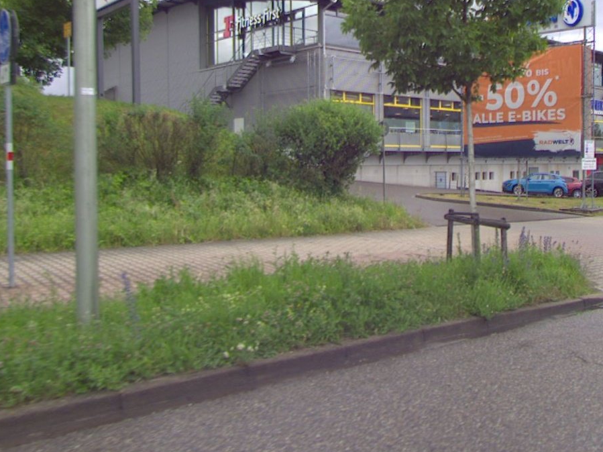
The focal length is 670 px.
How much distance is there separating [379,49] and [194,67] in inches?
1504

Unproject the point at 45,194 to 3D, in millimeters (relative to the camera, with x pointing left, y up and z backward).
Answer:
(4969, 607, -13273)

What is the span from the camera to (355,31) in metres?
7.97

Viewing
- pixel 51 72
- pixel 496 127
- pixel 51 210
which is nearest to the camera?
pixel 51 210

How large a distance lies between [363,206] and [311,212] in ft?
4.00

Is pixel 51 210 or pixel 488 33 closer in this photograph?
pixel 488 33

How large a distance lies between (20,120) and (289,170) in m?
6.15

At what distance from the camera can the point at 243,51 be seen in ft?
124

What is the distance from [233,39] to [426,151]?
45.1 feet

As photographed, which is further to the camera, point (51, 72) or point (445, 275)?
point (51, 72)

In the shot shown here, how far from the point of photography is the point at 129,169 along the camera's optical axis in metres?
14.5

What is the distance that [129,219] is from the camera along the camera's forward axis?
460 inches

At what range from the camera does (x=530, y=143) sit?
78.5ft

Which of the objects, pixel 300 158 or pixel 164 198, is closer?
pixel 164 198

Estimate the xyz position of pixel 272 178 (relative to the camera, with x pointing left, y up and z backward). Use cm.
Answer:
(71, 116, -1685)

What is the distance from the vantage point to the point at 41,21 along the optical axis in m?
23.9

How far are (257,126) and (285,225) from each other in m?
3.90

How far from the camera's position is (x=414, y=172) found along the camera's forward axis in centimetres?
3978

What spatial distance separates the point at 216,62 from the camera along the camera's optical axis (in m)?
43.5

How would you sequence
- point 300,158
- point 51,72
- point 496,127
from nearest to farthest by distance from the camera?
1. point 300,158
2. point 496,127
3. point 51,72

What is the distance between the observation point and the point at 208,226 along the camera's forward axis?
12685 mm

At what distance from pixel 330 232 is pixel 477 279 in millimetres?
6828

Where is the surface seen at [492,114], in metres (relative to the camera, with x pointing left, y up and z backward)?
(-7.37, 4.12, -24.97)
